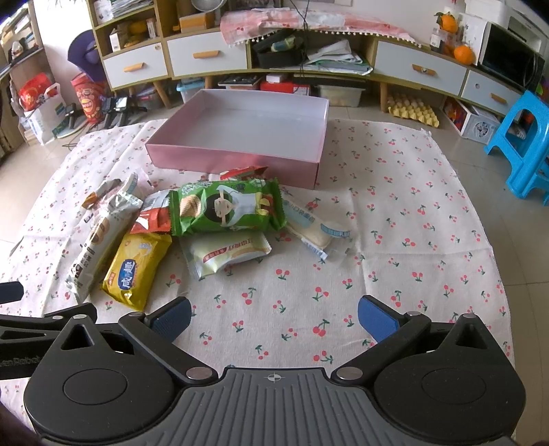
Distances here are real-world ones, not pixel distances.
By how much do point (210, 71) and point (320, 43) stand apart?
0.51m

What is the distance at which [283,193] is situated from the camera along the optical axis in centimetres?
29.6

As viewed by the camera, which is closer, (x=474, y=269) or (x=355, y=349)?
(x=355, y=349)

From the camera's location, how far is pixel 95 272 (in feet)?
0.78

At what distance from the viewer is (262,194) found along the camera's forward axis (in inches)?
9.68

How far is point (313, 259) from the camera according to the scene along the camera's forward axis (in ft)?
0.87

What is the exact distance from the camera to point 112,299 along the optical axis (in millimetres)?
236

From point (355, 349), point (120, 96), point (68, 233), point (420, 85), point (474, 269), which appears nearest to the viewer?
point (355, 349)

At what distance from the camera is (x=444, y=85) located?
0.84 m

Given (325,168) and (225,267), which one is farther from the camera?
(325,168)

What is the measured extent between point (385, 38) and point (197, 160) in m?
0.98

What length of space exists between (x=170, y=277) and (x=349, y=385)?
0.23 m

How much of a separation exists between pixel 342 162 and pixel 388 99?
999 mm

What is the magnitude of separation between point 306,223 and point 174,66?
112.2 cm

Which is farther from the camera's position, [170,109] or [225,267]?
[170,109]

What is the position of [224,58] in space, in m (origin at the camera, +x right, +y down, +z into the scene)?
(-0.222, -0.772, 0.900)

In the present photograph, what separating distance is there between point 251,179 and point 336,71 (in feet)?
3.05

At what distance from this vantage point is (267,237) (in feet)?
0.93

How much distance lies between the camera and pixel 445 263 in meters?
0.26

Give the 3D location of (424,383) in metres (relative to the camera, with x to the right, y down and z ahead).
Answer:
(0.036, 0.035, 0.046)

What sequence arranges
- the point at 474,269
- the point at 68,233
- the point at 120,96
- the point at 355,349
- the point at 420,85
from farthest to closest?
the point at 120,96
the point at 420,85
the point at 68,233
the point at 474,269
the point at 355,349

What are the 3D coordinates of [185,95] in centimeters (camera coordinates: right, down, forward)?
(-45.3, -71.0, 108.6)

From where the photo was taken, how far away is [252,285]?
25.1 cm
